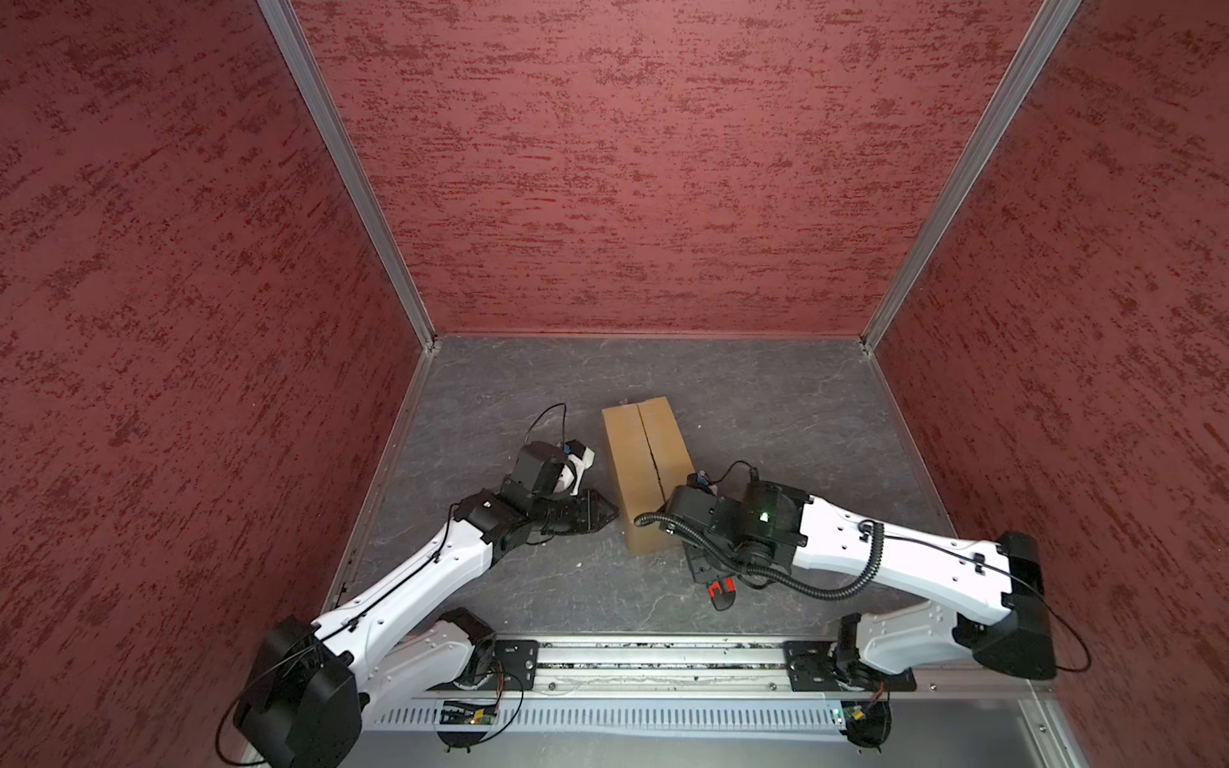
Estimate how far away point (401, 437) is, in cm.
106.4
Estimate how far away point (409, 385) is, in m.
1.190
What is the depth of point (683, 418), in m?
1.069
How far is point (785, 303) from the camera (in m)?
1.185
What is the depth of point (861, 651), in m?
0.629
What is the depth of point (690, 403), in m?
1.095
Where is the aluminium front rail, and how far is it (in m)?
(575, 667), 0.766 m
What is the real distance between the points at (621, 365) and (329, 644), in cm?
85.0
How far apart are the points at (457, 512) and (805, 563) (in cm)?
40.4
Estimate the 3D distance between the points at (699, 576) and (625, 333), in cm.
76.0
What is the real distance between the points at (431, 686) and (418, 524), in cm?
37.5
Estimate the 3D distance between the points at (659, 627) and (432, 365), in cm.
83.8
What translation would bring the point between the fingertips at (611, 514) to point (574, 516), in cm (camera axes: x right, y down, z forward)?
-5.3, -2.4, -9.2
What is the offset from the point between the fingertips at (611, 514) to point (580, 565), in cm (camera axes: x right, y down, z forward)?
-6.1, 11.5, 6.7
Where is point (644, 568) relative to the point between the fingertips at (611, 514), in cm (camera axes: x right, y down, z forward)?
5.8, 11.9, 6.3
